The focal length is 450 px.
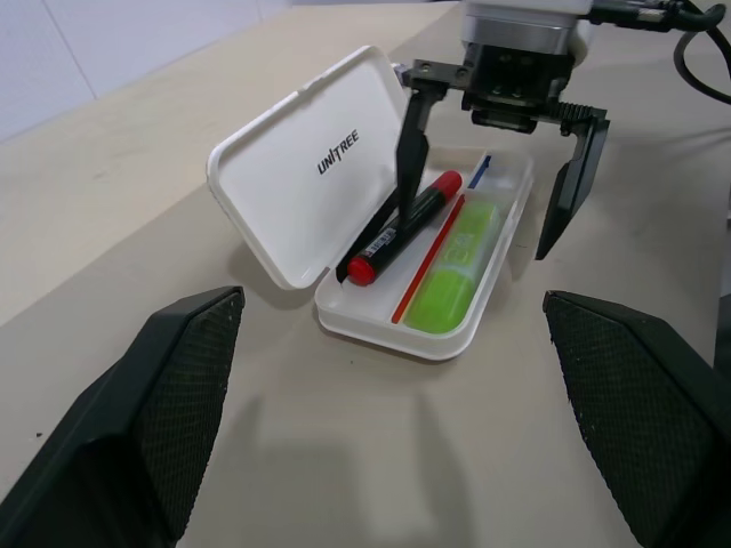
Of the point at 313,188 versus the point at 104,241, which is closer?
the point at 313,188

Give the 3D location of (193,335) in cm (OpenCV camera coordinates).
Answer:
(-2.9, 1.0, 7.5)

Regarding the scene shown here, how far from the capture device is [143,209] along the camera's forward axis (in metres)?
0.38

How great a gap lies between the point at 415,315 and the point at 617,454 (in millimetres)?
154

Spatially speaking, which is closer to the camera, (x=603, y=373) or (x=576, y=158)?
(x=603, y=373)

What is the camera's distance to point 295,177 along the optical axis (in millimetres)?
252

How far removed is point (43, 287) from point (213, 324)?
30.2cm

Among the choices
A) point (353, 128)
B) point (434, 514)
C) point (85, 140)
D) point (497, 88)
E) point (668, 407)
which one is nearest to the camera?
point (668, 407)

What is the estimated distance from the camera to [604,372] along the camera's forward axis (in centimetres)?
7.9

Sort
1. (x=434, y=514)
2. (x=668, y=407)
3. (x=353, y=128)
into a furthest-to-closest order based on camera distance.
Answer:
(x=353, y=128) → (x=434, y=514) → (x=668, y=407)

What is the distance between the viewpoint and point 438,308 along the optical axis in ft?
0.74

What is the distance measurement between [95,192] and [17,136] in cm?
26.4

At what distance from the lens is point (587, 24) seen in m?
0.19

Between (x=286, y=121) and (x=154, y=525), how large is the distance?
0.22 m

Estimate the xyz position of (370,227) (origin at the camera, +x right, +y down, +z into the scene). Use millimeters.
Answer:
(4, -31, 285)

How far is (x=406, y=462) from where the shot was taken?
17.7 cm

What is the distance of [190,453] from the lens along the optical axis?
72 mm

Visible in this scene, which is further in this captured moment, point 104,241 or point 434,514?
point 104,241

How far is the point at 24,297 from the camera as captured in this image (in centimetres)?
30.8

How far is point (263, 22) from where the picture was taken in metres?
0.83

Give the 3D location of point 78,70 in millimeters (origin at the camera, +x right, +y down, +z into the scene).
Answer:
(-391, -284, 608)

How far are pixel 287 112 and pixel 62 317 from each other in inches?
7.66
